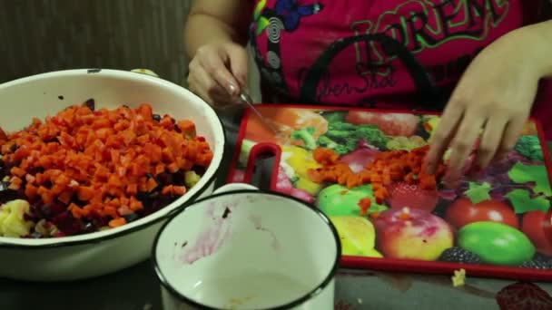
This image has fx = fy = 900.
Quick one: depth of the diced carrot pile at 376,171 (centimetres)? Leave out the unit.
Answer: 89.6
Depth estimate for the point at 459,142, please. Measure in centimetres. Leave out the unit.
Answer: 84.6
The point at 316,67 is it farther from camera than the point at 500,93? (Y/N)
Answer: Y
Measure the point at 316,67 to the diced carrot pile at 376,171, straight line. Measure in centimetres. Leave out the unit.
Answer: 22.9
